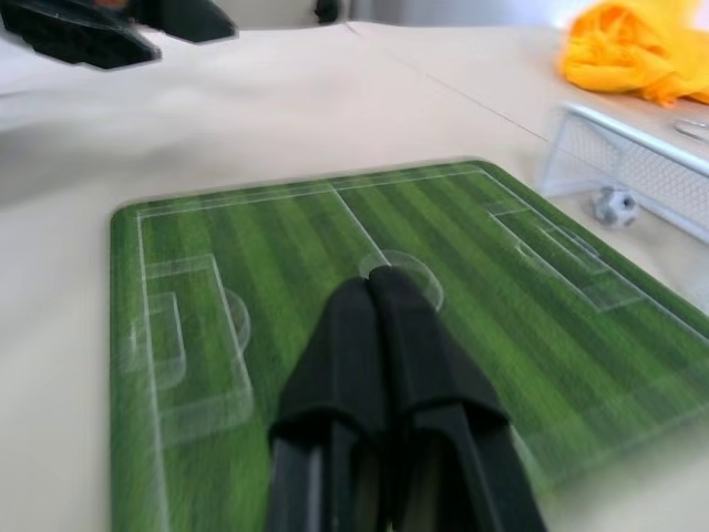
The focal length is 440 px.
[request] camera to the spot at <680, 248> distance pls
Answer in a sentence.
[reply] The camera sees the spot at <680, 248> at a depth of 230 millimeters.
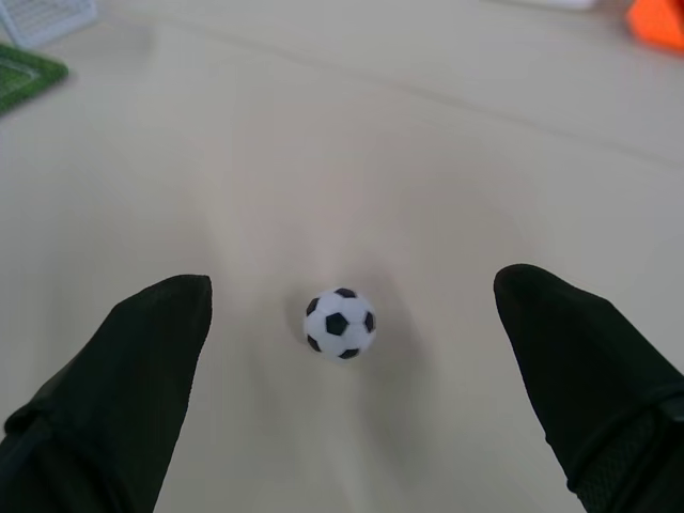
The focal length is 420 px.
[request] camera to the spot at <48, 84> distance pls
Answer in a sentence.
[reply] The camera sees the spot at <48, 84> at a depth of 243 millimeters.
